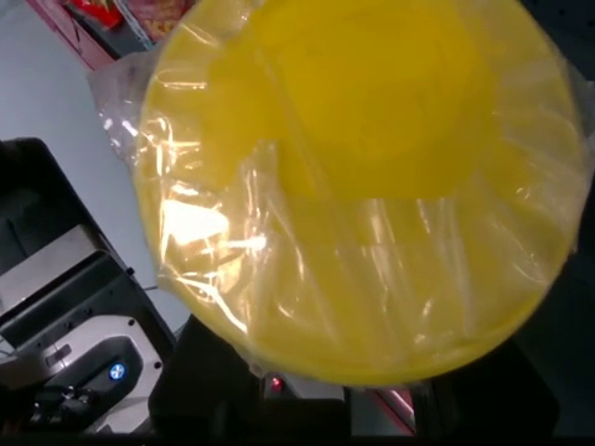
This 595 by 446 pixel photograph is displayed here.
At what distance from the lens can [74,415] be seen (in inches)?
16.10

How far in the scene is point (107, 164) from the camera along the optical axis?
5.259 feet

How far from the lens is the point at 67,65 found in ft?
5.94

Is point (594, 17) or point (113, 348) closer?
point (594, 17)

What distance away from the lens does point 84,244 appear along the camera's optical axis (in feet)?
1.58

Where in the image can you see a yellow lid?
[358, 187]

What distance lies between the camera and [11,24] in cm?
204.3

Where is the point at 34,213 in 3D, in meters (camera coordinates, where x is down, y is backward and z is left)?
(-0.012, -0.511, 0.338)

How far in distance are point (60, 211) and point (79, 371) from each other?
0.673 feet

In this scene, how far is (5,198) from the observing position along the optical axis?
52.1 centimetres

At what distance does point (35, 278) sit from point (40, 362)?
99 millimetres

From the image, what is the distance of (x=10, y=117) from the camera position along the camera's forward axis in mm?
1793

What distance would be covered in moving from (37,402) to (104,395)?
0.06 meters

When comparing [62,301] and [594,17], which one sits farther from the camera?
[62,301]

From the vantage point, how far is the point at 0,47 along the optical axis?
2.00 meters

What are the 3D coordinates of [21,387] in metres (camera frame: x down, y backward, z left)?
(0.164, -0.396, 0.275)

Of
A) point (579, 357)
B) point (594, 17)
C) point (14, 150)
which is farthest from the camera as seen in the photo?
point (14, 150)

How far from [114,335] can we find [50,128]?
1.63m
